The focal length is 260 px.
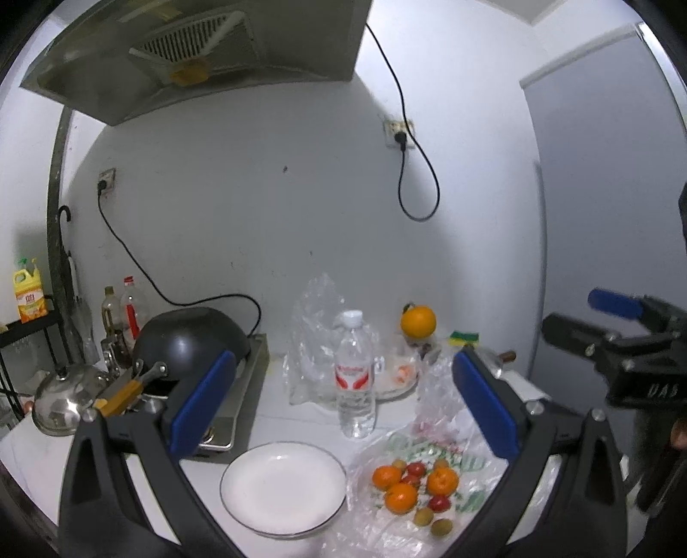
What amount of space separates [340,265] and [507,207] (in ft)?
1.964

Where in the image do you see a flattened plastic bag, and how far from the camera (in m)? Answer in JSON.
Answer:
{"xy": [430, 464], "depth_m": 0.316}

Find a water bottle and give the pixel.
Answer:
[354,374]

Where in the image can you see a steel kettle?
(65, 395)

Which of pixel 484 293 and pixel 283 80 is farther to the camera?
pixel 484 293

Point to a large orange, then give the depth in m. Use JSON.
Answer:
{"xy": [417, 321], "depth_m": 0.647}

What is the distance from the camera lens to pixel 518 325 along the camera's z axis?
80.9 cm

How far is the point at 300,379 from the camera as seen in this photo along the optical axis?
0.500m

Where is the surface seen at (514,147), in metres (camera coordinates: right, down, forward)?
(0.620, -0.469, 0.711)

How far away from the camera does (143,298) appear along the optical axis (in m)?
0.604

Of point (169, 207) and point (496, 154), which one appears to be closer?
point (169, 207)

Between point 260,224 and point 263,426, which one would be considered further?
point 260,224

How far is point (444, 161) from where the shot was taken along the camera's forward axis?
0.701 metres

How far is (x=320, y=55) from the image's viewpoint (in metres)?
0.513

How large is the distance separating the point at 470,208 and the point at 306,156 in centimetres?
51.4

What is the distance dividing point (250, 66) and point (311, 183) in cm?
43.3

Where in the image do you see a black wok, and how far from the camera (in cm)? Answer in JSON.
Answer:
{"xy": [189, 344], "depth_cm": 45.2}

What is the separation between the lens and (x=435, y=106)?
67.1 cm

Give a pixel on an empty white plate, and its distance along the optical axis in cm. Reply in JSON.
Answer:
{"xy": [284, 489], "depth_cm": 27.6}

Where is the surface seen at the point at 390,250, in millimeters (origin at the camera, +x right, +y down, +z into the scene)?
(137, -75, 727)

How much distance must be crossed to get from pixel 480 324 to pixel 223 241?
84.6cm

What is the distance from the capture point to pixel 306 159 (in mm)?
670

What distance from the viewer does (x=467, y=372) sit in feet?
0.314
